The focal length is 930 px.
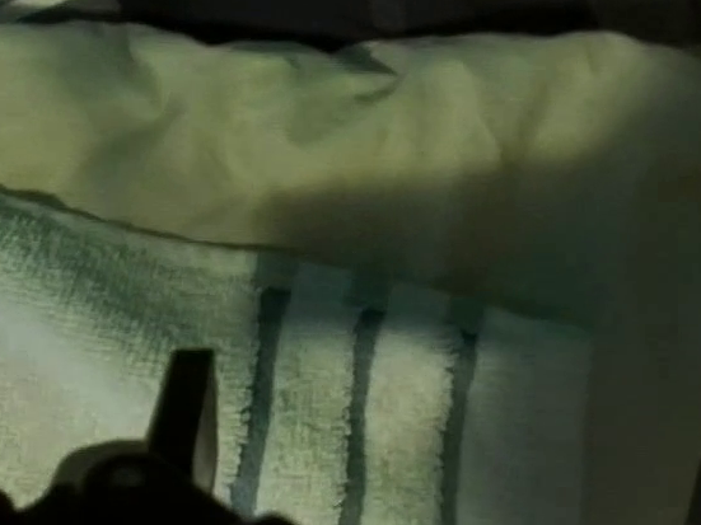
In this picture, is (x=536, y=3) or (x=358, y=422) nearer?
(x=358, y=422)

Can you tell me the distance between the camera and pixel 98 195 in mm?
240

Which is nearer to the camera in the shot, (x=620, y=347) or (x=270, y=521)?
(x=270, y=521)

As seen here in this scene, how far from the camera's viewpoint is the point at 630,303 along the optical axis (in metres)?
0.250

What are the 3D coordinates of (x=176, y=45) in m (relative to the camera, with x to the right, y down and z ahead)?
(-0.046, -0.058, 0.246)

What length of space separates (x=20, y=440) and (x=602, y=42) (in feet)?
0.592

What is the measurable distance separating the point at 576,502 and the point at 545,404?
0.089ft

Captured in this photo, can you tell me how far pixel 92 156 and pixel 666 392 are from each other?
16.5cm

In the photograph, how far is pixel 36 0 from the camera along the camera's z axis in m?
0.270

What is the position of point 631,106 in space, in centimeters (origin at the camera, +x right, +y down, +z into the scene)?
(7.3, -4.1, 24.7)

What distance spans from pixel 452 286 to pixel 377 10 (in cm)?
9.1

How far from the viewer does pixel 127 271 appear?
0.231m

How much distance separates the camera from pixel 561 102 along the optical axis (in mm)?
244

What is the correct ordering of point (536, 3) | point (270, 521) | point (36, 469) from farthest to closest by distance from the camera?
1. point (536, 3)
2. point (36, 469)
3. point (270, 521)

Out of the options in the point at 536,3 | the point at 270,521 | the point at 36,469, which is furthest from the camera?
the point at 536,3

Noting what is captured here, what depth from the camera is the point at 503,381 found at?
0.236m

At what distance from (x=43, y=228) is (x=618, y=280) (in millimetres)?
149

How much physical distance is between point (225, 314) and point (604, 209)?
0.102 metres

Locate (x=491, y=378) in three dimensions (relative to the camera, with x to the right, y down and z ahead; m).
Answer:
(0.035, 0.029, 0.235)

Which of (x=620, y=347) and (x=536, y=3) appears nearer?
(x=620, y=347)

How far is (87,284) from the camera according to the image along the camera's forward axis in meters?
0.228

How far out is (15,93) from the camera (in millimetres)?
241

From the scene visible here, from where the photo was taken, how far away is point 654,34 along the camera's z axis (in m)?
0.326
